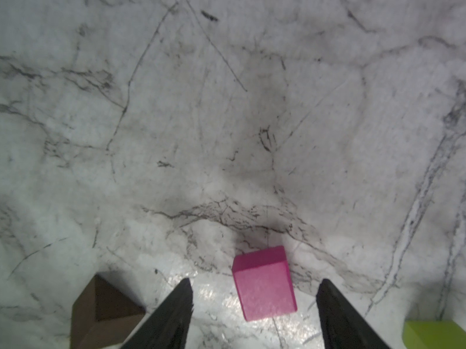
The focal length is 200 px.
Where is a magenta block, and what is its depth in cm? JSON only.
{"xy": [260, 269], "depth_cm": 10.2}
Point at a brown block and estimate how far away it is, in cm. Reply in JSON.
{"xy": [106, 314], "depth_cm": 10.9}
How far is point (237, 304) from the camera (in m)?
0.123
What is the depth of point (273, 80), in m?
0.101
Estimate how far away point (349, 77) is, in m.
0.100
